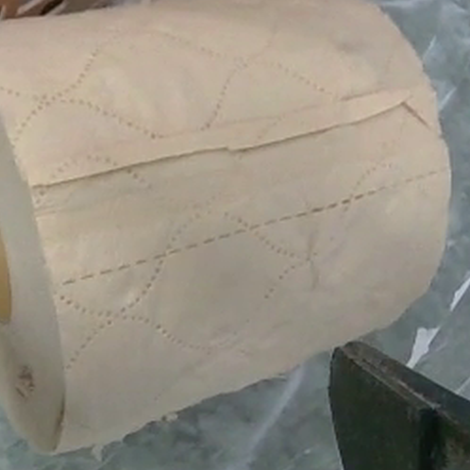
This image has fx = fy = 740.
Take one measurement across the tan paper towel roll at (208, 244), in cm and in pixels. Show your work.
Real size ≈ 9.8 cm
Edge pixels: (154, 1), (240, 388)
Size in the image = √((240 − 154)² + (388 − 1)²) = 396 px
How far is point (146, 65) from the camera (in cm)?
16.2
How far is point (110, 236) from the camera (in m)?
0.15
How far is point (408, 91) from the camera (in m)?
0.18
